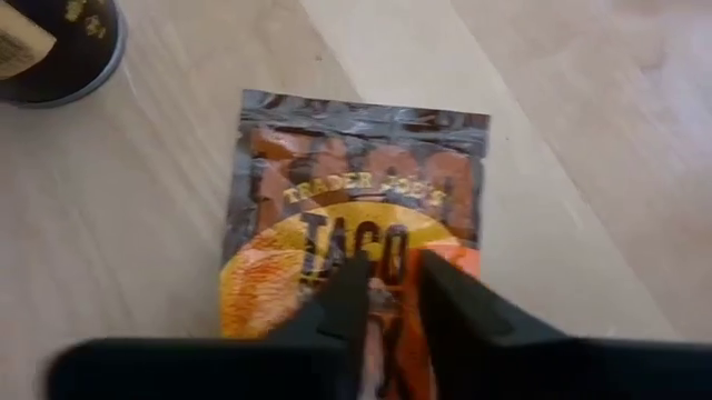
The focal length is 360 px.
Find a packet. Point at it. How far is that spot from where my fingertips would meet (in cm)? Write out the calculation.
Where the fingertips would meet: at (392, 262), depth: about 10.9 cm
Packet: at (357, 173), depth: about 11.4 cm
Ahead = object depth - fingertip depth = 11.4 - 10.9 = 0.5 cm
Right of the fingertips: about -1.1 cm
Down from the fingertips: about -2.7 cm
Distance = sqrt(ahead^2 + right^2 + down^2) = sqrt(0.5^2 + (-1.1)^2 + (-2.7)^2) = 3.0 cm
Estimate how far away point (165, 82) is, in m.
0.115
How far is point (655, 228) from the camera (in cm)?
11.8
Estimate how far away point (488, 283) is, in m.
0.111
